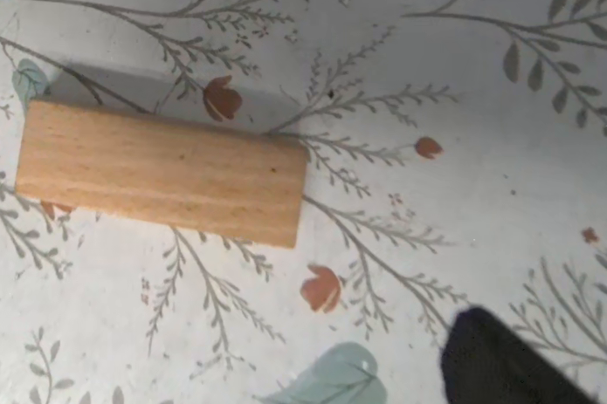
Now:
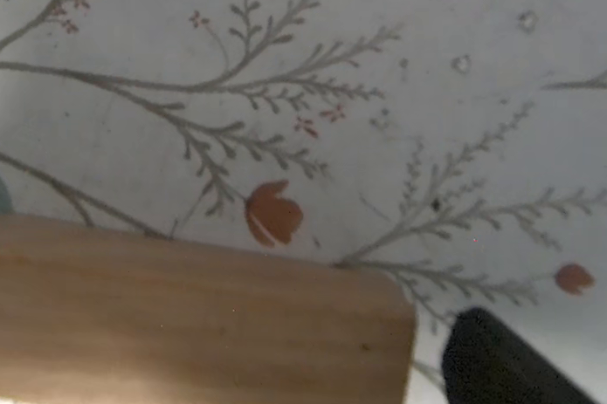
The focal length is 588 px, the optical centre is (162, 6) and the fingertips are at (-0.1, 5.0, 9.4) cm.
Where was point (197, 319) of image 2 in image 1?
[166, 149]
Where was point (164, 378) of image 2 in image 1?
[144, 187]
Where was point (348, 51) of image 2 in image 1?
out of view
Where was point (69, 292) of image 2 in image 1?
[86, 130]
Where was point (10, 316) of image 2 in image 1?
[46, 144]
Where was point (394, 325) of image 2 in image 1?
[293, 156]
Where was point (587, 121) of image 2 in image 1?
[432, 39]
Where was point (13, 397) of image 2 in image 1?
[47, 201]
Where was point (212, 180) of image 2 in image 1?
[181, 75]
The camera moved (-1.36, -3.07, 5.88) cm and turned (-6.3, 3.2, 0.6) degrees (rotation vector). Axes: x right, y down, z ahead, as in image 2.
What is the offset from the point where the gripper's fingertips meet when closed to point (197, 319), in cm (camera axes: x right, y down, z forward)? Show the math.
Match in image 1: (166, 149)
Lens distortion: small
Corrected for the turn = (166, 149) rotated by (6.3, -3.2, -0.6) degrees = (134, 82)
Shift in y = 82 - 319 = -237 px
Pixels from centre = 82 - 6 = 76 px
Depth = (focal length · move down - pixels from centre · move ahead) / shift = (588 · (-3.07) - 76 · 5.88) / (-237) = (-1805.16 - 446.88) / (-237) = -2252.04 / (-237) = 9.5 cm
Right of the camera ≈ 0.6 cm
Down from the camera ≈ 4.8 cm
From the fingertips = (right, down, depth) - fingertips = (0.6, 4.8, 9.5) - (-0.1, 5.0, 9.4) = (0.7, -0.2, 0.1) cm
Between the fingers? yes
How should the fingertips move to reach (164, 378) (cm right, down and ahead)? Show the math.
Match in image 1: (144, 187)
Lens distortion: small
Corrected for the turn = (144, 187) rotated by (6.3, -3.2, -0.6) degrees = (113, 119)
Shift in y = 119 - 378 = -259 px
Pixels from centre = 119 - 6 = 113 px
Depth = (focal length · move down - pixels from centre · move ahead) / shift = (588 · (-3.07) - 113 · 5.88) / (-259) = (-1805.16 - 664.44) / (-259) = -2469.6 / (-259) = 9.5 cm
Right of the camera ≈ 0.0 cm
Down from the camera ≈ 5.7 cm
From the fingertips = (right, down, depth) - fingertips = (0.0, 5.7, 9.5) - (-0.1, 5.0, 9.4) = (0.1, 0.7, 0.1) cm
Between the fingers? yes
